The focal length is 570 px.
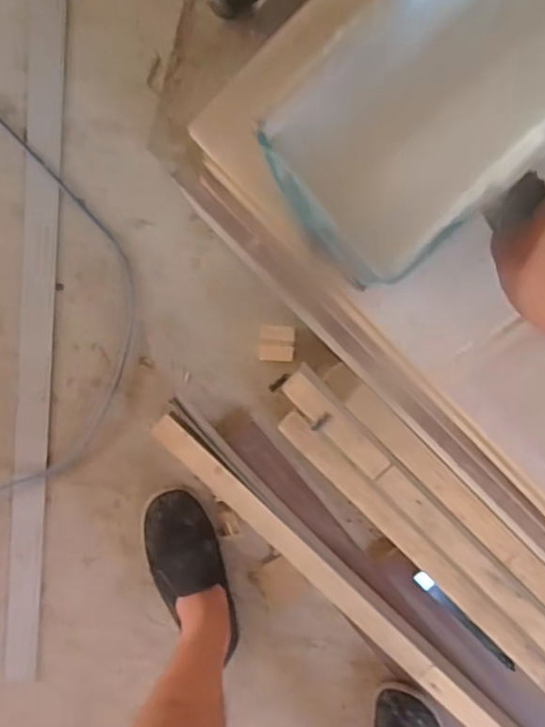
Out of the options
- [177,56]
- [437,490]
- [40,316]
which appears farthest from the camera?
[40,316]

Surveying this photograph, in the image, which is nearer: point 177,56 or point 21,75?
point 177,56

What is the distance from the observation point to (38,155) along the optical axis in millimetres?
821

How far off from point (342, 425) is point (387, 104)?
1.732 feet

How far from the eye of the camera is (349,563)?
0.846 meters

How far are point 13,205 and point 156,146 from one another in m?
0.419

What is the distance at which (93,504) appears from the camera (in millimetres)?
859

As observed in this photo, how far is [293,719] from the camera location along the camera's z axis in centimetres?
89.6

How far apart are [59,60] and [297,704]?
1.030 m

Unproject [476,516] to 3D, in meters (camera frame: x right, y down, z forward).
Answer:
(0.268, 0.201, 0.748)

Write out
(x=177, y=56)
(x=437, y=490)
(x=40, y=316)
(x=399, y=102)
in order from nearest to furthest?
(x=399, y=102) → (x=177, y=56) → (x=437, y=490) → (x=40, y=316)

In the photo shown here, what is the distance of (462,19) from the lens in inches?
10.93

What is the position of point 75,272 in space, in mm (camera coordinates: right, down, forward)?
(-286, -131, 839)

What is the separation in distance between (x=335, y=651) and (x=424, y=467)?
342 millimetres

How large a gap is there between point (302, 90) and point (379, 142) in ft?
0.159

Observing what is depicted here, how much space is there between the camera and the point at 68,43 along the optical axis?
2.702 ft

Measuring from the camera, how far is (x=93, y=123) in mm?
827

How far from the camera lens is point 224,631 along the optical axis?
0.765 meters

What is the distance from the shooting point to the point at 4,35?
822 mm

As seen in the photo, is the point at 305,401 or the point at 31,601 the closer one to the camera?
the point at 305,401

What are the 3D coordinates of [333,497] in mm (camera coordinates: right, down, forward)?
(91, 200, 850)

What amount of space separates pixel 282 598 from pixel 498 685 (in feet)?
1.233

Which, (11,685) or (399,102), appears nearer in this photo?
(399,102)
